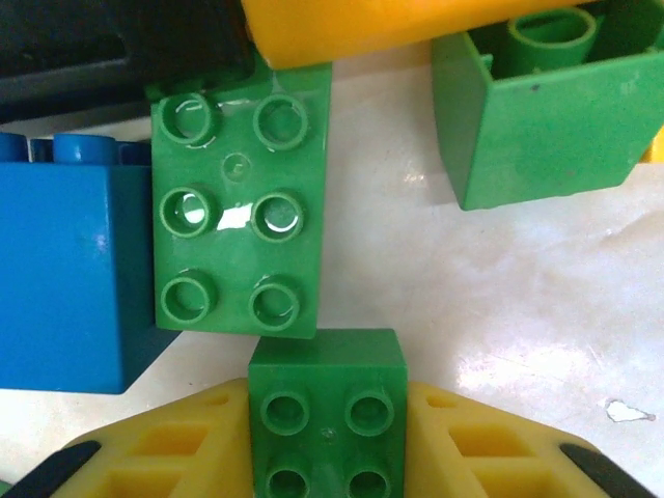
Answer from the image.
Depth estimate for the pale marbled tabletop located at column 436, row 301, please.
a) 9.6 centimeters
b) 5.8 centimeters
a
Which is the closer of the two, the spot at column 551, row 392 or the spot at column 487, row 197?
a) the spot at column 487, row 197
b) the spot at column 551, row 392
a
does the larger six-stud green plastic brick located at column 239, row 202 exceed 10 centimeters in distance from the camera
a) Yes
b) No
b
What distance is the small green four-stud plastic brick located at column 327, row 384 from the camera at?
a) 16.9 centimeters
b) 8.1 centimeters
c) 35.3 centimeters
b
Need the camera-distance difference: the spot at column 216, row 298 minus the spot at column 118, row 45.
2.1 centimeters
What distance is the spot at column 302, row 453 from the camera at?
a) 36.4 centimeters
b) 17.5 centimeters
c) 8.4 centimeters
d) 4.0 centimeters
c
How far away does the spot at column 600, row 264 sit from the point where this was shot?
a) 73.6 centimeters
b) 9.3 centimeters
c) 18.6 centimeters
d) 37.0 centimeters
b
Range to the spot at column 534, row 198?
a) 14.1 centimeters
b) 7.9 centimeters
b
